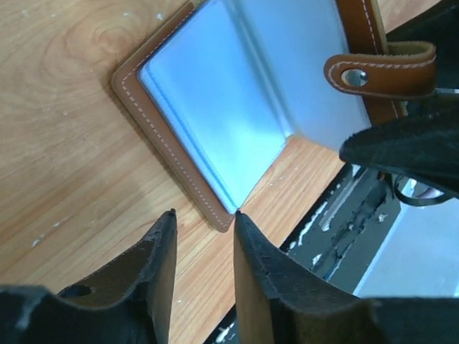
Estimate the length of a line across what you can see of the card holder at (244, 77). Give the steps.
Actual size ≈ 10.2 cm
Edge pixels: (162, 154), (372, 0)
Size in pixels = √((372 − 162)² + (154 − 0)²) = 260 px
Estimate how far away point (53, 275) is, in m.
0.15
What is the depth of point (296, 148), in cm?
25.1
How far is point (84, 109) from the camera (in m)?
0.14
